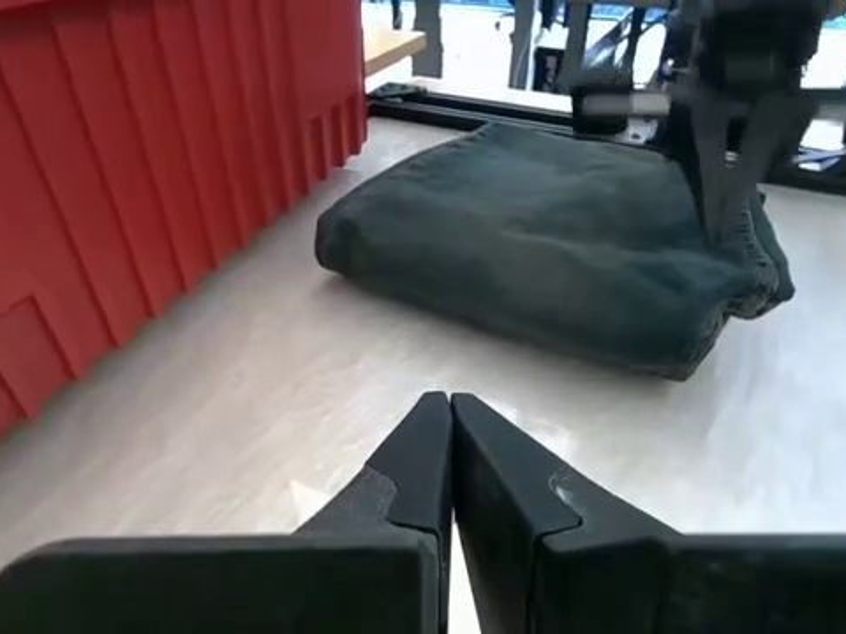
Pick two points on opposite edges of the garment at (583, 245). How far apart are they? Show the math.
Physical span: about 27.9 cm
Edges: (358, 187), (788, 299)
Apparent span = sqrt((788 - 358)^2 + (299 - 187)^2) = 444 px
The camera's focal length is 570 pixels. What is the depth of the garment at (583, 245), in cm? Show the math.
Distance = focal length * physical span / apparent span = 570 * 27.9 / 444 = 35.8 cm
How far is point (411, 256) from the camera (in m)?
0.38
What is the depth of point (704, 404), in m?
0.32
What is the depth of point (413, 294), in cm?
38.9
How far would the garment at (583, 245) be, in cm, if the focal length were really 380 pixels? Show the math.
Distance = focal length * physical span / apparent span = 380 * 27.9 / 444 = 23.9 cm
